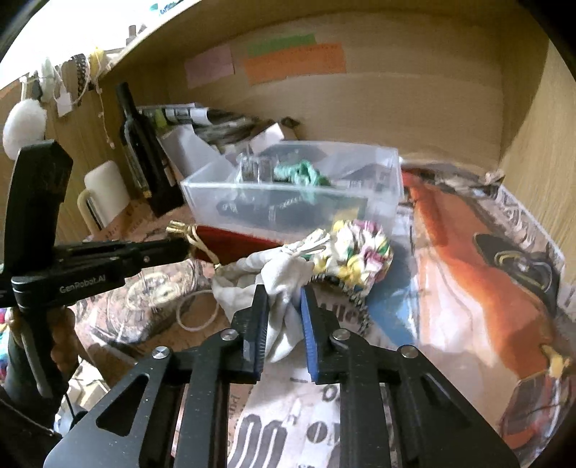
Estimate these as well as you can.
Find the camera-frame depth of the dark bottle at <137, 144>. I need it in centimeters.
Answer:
31.7 cm
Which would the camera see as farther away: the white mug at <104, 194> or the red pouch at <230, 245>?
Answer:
the white mug
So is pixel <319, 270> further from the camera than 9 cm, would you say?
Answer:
yes
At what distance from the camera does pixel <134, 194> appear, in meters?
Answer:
0.414 m
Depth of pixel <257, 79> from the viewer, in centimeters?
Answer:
38.0 cm
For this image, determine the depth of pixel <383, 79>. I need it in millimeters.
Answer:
289 mm
